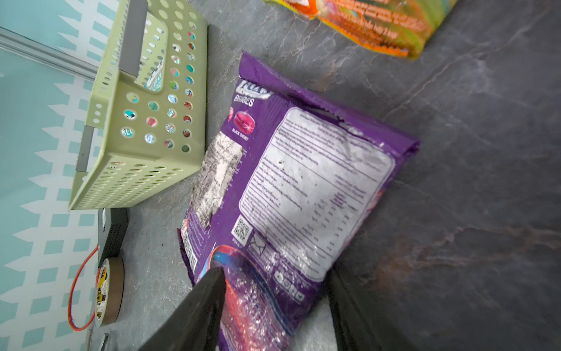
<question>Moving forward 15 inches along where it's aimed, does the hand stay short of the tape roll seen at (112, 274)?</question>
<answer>No.</answer>
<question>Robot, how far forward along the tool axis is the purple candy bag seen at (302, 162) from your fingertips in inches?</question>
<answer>About 1.2 inches along the axis.</answer>
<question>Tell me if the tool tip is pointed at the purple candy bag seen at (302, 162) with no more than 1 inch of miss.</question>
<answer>No.</answer>
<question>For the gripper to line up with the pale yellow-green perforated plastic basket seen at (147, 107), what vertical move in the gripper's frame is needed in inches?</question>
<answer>The pale yellow-green perforated plastic basket seen at (147, 107) is 2.2 inches up.</answer>
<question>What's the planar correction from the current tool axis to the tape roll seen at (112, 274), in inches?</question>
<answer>In the end effector's frame, pointing the fingers straight at the tape roll seen at (112, 274) calls for a shift of 11.0 inches left and 8.1 inches down.</answer>
